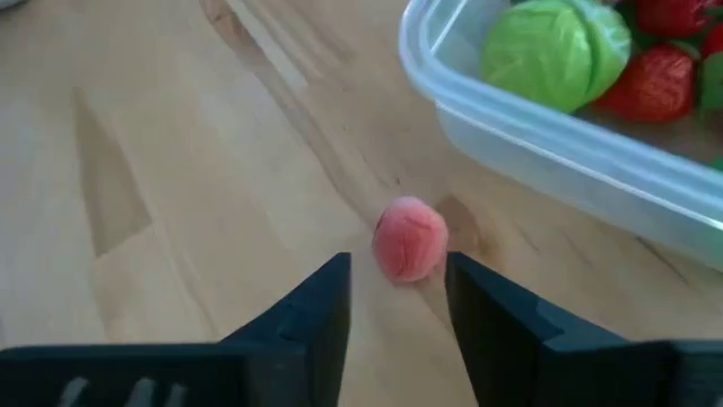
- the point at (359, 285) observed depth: 15 cm
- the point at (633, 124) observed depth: 15 cm
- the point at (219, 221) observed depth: 17 cm
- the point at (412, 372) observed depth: 14 cm
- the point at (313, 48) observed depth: 20 cm
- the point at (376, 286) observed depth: 15 cm
